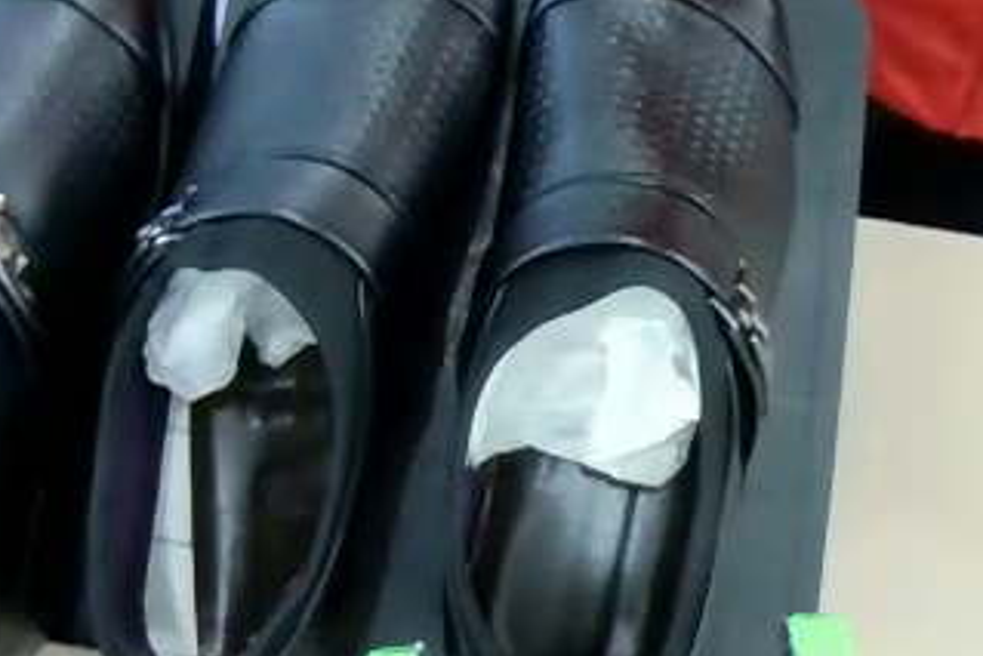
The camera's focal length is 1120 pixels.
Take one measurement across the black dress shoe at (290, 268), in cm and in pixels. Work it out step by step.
Physical size ≈ 6.6 cm
Edge pixels: (148, 233), (408, 298)
Apparent size = √((408 - 148)² + (298 - 233)²) = 268 px
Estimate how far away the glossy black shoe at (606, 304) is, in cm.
27.8
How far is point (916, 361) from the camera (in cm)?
44.2
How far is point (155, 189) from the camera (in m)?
0.325
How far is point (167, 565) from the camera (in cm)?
29.9
